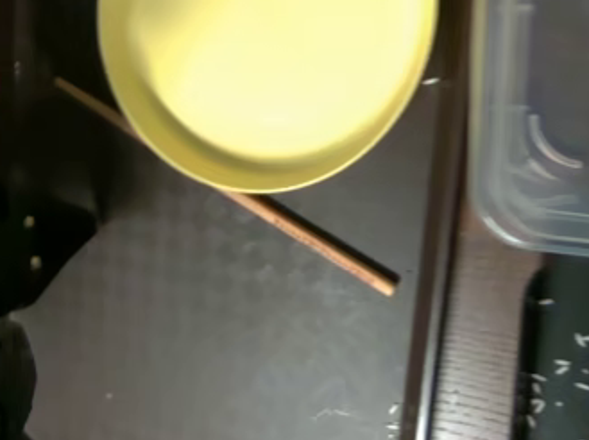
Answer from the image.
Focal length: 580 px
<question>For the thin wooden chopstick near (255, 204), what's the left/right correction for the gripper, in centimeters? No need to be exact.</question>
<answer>3 to the left</answer>
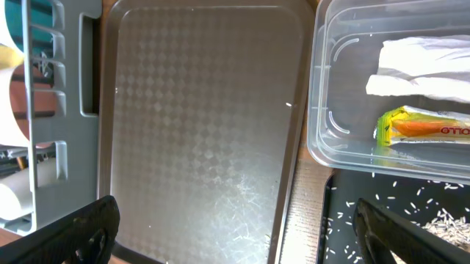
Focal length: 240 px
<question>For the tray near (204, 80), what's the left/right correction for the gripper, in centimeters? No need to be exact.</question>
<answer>4 to the left</answer>
